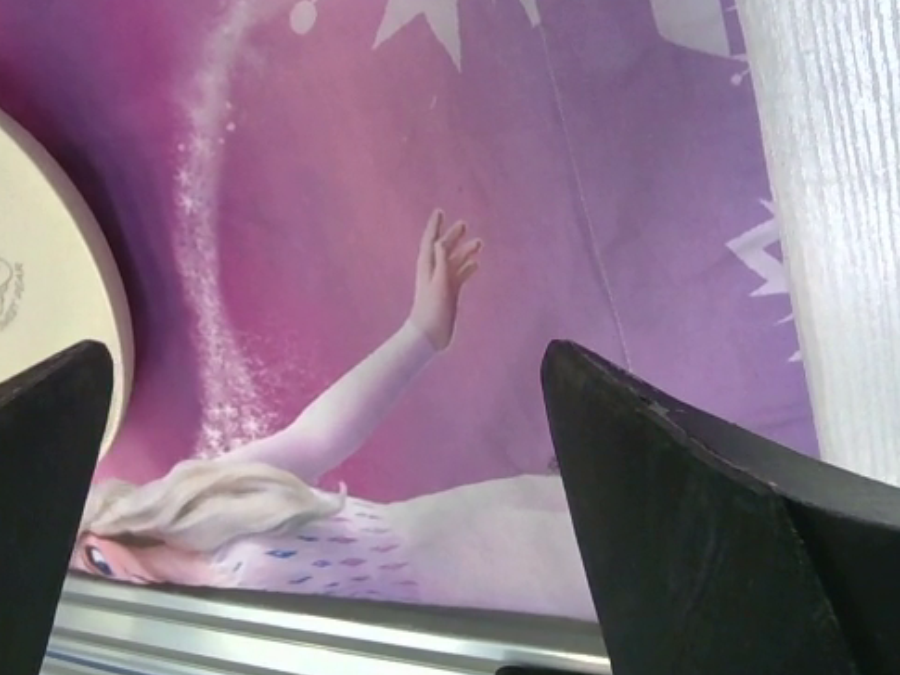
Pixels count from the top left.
Which half of the picture (left or right) would you mask so that the printed cartoon girl at [242, 520] stays visible?
A) left
B) right
B)
Would panning the wrist camera slightly left bring the printed cartoon girl at [242, 520] nearer the image centre?
A) no
B) yes
B)
